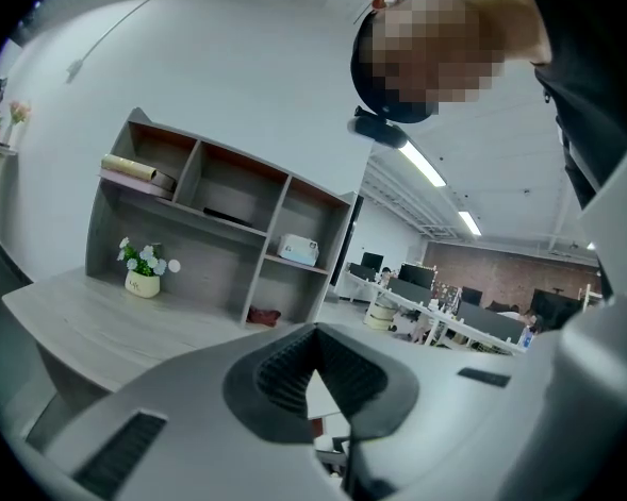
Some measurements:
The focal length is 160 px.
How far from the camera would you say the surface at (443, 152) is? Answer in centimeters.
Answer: 171.6 centimeters
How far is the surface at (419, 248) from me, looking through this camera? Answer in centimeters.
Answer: 508.7 centimeters
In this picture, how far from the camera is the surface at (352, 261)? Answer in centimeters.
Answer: 410.3 centimeters
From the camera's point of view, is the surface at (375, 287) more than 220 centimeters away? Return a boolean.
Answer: true
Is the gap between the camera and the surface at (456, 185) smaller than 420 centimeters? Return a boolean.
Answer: true
